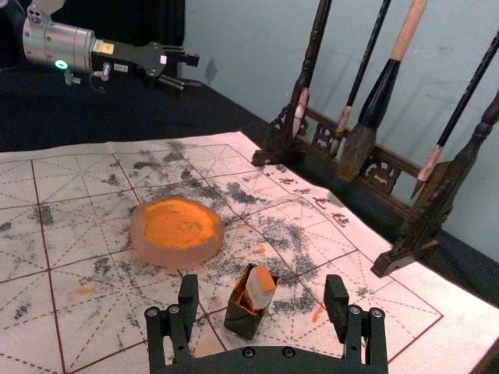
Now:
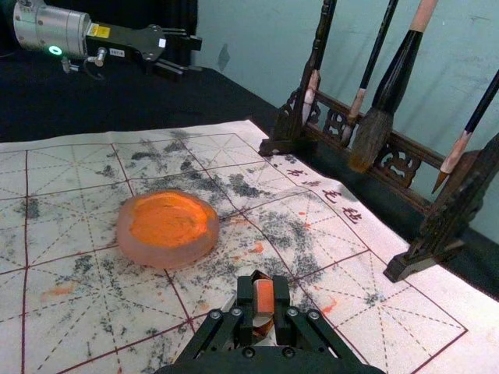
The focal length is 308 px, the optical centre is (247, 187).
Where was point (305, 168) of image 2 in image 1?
[295, 177]
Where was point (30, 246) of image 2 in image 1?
[50, 250]
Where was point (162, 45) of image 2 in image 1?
[163, 62]
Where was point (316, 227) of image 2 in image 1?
[310, 230]
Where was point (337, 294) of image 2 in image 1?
hidden
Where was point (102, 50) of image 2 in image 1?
[107, 65]
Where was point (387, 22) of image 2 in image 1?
[369, 50]
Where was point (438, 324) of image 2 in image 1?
[419, 311]
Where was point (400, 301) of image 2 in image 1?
[386, 293]
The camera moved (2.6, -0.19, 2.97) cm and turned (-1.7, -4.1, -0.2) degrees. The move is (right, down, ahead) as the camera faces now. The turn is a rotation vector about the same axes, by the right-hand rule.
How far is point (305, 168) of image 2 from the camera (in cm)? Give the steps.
Match in image 1: (295, 177)
Lens distortion: small
With the camera's turn undone = (295, 177) rotated by (1.7, 4.1, 0.2) degrees = (318, 168)
Disparity in x = 318 - 305 = 13 px
Pixels from centre = 318 - 247 = 71 px
Depth = (focal length * move right - pixels from centre * move ahead) / disparity = (308 * 2.6 - 71 * 2.97) / 13 = (800.8 - 210.87) / 13 = 589.93 / 13 = 45.4 cm
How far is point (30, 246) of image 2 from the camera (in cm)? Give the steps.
Match in image 1: (50, 250)
Lens distortion: small
With the camera's turn undone = (50, 250) rotated by (1.7, 4.1, 0.2) degrees = (81, 238)
Disparity in x = 81 - 30 = 51 px
Pixels from centre = 81 - 247 = -166 px
Depth = (focal length * move right - pixels from centre * move ahead) / disparity = (308 * 2.6 - (-166) * 2.97) / 51 = (800.8 - (-493.02)) / 51 = 1293.82 / 51 = 25.4 cm
